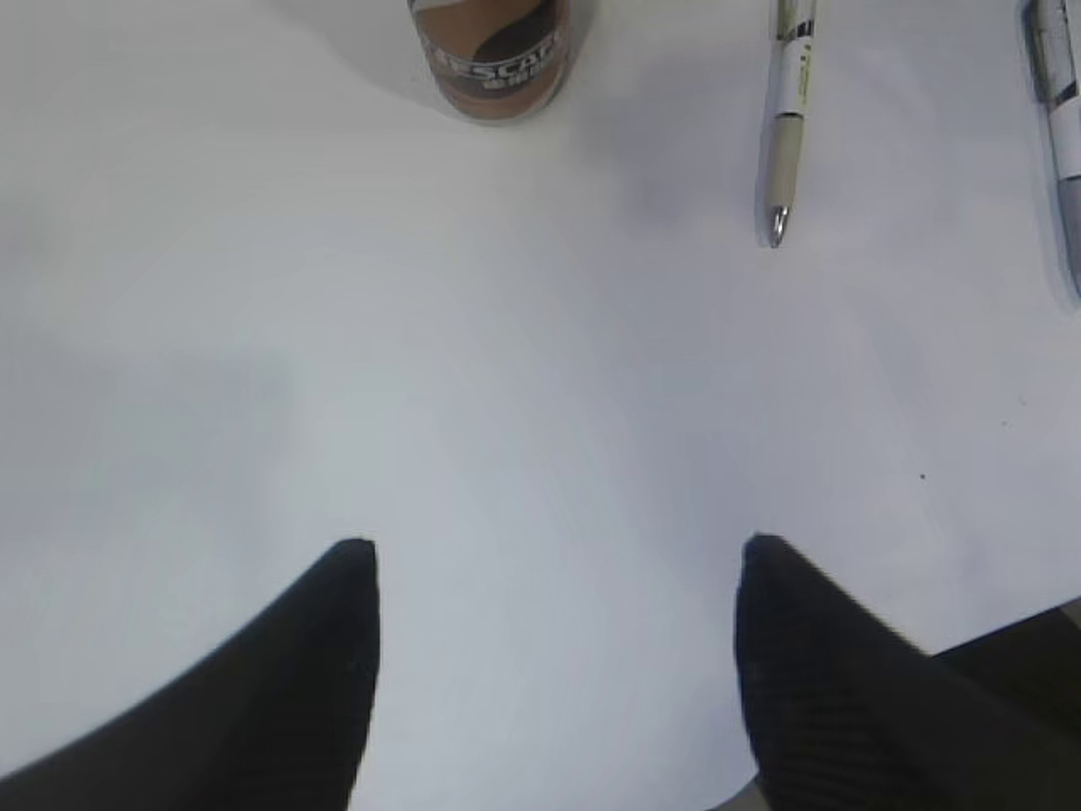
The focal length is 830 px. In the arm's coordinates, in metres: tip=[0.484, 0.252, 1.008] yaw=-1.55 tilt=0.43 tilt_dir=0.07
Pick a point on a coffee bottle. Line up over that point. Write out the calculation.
Coffee bottle: at (497, 51)
Spot straight below the gripper: (561, 486)
Offset right in the picture ≈ -0.023 m
Offset up in the picture ≈ 0.154 m
Picture right, in the arm's axes = (cos(yaw), sin(yaw)) = (cos(-1.55), sin(-1.55)) = (0.021, -1.000)
Picture up, in the arm's axes = (-sin(yaw), cos(yaw)) = (1.000, 0.021)
Move = offset right × picture right + offset up × picture up = -0.023 × (0.021, -1.000) + 0.154 × (1.000, 0.021) = (0.154, 0.026) m
Target = tip + move = (0.484, 0.252) + (0.154, 0.026) = (0.638, 0.278) m
Distance to move = √(0.154² + 0.026²) = 0.156 m
Lined up already (within 0.02 m)? 0.156 ≥ 0.02, so no
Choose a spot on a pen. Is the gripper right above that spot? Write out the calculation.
Pen: at (782, 186)
Spot straight below the gripper: (561, 486)
Offset right in the picture ≈ 0.092 m
Offset up in the picture ≈ 0.126 m
Picture right, in the arm's axes = (cos(yaw), sin(yaw)) = (cos(-1.55), sin(-1.55)) = (0.021, -1.000)
Picture up, in the arm's axes = (-sin(yaw), cos(yaw)) = (1.000, 0.021)
Move = offset right × picture right + offset up × picture up = 0.092 × (0.021, -1.000) + 0.126 × (1.000, 0.021) = (0.128, -0.089) m
Target = tip + move = (0.484, 0.252) + (0.128, -0.089) = (0.612, 0.163) m
Distance to move = √(0.128² + (-0.089)²) = 0.156 m
Lined up (within 0.02 m)? 0.156 ≥ 0.02, so no
